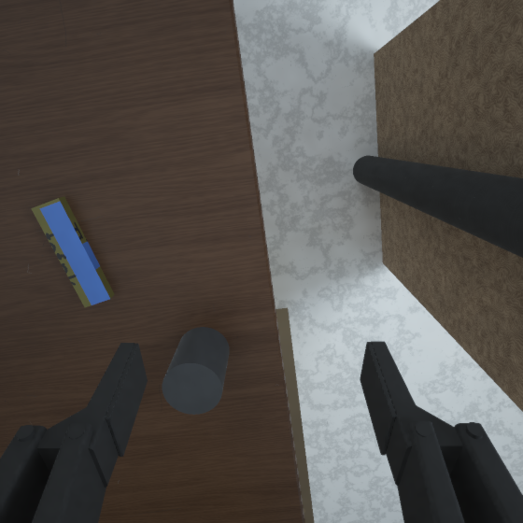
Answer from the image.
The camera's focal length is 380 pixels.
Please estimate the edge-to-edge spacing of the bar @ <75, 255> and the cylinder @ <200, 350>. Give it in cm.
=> 6.9 centimetres
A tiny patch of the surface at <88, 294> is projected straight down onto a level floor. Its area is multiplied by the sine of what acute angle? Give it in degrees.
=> 90 degrees
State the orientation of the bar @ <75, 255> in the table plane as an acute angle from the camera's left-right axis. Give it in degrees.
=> 70 degrees
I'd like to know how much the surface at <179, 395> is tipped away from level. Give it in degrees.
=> 0 degrees
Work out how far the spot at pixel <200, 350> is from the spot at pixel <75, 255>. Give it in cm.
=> 12.8 centimetres
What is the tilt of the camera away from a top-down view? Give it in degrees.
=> 18 degrees
